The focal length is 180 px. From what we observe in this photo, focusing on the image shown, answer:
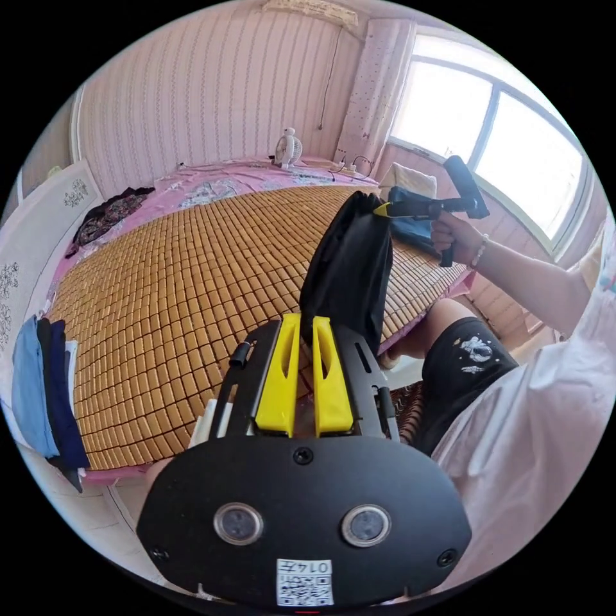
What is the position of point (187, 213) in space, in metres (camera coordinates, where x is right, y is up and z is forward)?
(-0.513, 0.422, 0.584)

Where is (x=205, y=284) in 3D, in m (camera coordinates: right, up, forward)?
(-0.244, 0.070, 0.381)

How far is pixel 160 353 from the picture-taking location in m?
0.278

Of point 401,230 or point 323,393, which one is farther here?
point 401,230

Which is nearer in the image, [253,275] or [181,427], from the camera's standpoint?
[181,427]

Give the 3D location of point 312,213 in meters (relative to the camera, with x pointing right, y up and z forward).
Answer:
(0.013, 0.403, 0.659)

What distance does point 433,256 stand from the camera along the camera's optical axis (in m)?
0.622

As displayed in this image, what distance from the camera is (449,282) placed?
1.795ft

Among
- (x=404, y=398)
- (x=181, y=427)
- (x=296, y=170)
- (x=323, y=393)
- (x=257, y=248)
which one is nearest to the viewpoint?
(x=323, y=393)

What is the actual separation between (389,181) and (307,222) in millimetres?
480

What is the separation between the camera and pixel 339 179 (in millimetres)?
1041

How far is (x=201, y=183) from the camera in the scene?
32.15 inches

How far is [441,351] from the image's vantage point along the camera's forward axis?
1.107ft

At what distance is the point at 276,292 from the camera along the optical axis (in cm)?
40.2

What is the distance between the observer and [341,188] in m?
0.915

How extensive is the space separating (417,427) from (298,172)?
144.5 centimetres

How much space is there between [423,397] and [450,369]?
83 mm

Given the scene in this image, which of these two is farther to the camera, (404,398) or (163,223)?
(163,223)

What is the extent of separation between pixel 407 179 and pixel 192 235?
0.923 m

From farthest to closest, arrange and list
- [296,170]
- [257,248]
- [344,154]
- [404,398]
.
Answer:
[344,154]
[296,170]
[257,248]
[404,398]

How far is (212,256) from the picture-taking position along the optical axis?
0.444 metres

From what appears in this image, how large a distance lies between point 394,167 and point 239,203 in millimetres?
732

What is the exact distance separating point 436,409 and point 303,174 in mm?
1385
